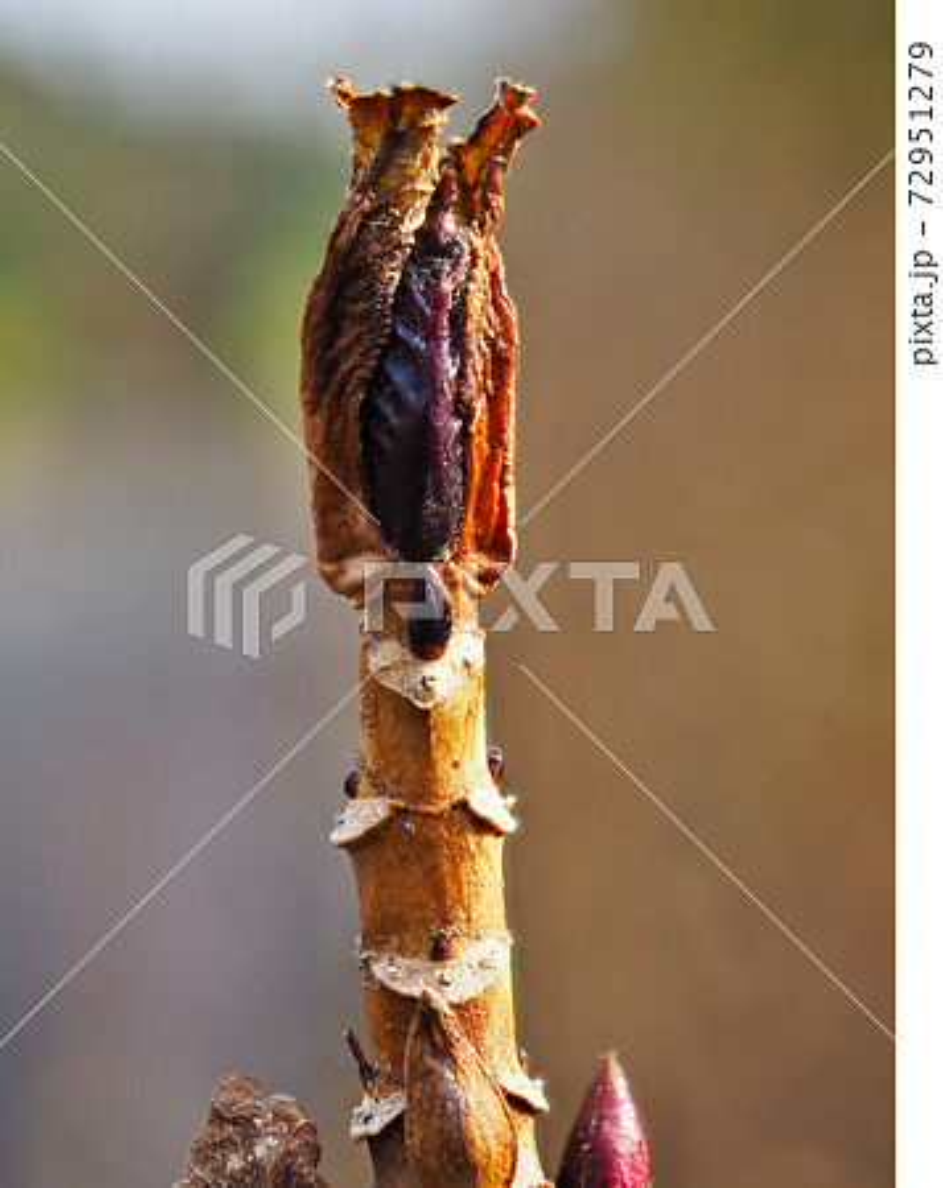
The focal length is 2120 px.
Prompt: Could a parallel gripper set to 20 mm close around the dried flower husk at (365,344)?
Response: Yes.

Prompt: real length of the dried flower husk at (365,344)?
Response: 24 mm.

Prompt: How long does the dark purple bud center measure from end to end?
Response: 18 mm.

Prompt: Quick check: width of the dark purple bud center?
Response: 4 mm.

